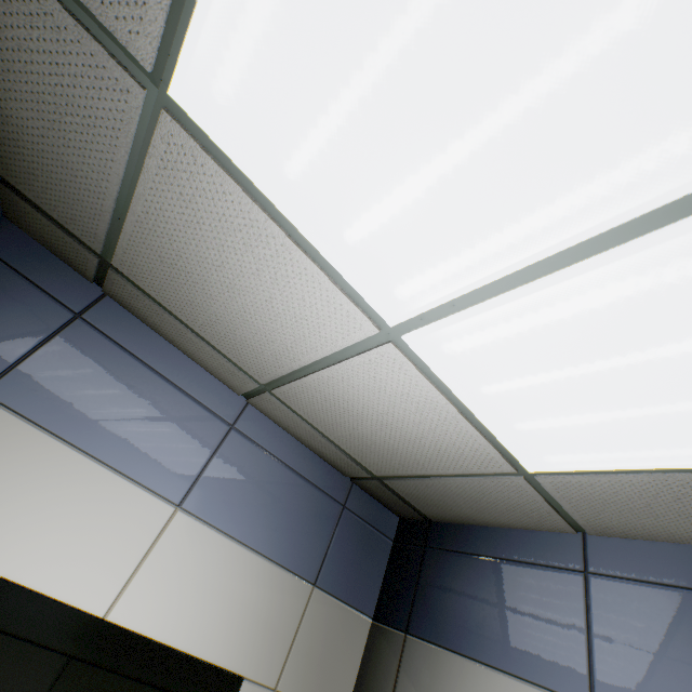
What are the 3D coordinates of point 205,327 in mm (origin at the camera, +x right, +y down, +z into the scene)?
(-704, -95, 1739)

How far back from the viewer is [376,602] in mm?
2402

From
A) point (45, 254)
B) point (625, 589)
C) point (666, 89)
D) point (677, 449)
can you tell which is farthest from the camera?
point (45, 254)

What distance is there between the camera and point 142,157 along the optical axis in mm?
1134

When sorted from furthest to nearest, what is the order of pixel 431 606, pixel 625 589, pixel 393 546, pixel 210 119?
pixel 393 546, pixel 431 606, pixel 625 589, pixel 210 119

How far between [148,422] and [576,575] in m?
2.33

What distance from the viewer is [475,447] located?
161cm

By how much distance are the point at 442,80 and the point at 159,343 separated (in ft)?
6.18

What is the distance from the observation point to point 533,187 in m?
0.77

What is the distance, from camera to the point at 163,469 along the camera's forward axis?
182cm

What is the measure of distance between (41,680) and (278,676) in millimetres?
1083

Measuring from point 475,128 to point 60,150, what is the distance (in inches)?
55.4

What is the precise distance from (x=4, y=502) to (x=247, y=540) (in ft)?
3.64

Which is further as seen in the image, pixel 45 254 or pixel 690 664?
pixel 45 254

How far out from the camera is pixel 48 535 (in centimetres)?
148

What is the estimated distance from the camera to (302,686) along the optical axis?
6.39ft

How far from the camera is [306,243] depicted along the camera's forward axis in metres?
1.14

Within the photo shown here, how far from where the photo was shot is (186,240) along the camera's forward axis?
1326mm

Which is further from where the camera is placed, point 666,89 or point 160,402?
point 160,402

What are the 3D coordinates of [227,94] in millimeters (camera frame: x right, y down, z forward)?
(-298, -634, 872)

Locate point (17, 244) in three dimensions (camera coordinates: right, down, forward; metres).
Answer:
(-1.61, -0.50, 1.70)

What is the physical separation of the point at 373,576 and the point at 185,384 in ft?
6.10

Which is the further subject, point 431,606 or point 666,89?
point 431,606
